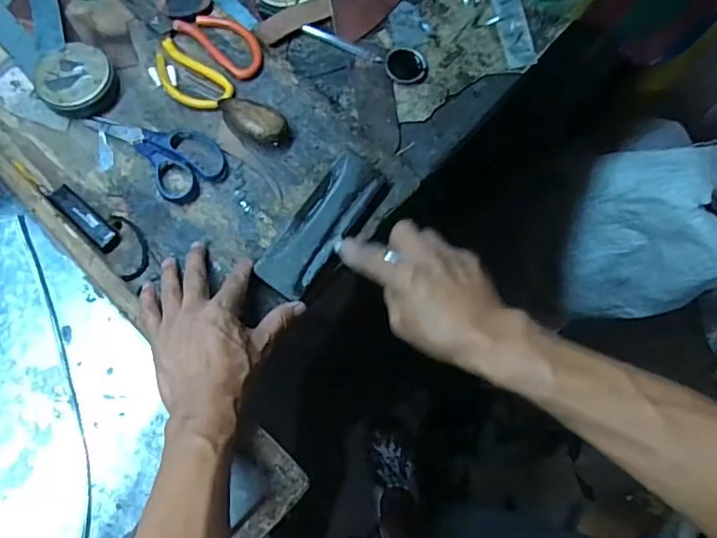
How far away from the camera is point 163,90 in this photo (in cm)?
54.9

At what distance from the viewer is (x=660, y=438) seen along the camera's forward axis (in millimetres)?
354

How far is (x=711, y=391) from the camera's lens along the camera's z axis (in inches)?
55.35

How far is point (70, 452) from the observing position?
1.428 feet

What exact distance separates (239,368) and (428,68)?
1.232ft

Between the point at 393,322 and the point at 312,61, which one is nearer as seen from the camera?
the point at 393,322

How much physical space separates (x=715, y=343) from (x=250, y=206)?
117.9 cm

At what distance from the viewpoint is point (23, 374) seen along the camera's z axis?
0.450 metres

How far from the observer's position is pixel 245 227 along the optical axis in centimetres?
51.9

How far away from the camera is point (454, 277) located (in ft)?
1.425

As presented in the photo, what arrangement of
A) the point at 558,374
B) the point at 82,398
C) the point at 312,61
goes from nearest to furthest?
the point at 558,374, the point at 82,398, the point at 312,61

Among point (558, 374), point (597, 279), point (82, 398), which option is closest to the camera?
point (558, 374)

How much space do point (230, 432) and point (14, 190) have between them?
320 mm

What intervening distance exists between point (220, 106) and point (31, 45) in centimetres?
21.5

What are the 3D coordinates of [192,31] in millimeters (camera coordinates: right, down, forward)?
(-173, -247, 559)

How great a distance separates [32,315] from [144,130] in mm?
208

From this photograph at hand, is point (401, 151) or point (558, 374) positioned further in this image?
point (401, 151)

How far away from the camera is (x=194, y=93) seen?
548mm

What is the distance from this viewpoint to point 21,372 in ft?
1.479

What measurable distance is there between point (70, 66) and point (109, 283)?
0.233 metres

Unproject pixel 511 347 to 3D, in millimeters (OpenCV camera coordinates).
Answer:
(108, 56, 398)

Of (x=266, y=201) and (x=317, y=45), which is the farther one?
(x=317, y=45)

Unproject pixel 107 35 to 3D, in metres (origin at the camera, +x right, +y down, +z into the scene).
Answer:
(-0.266, -0.247, 0.565)
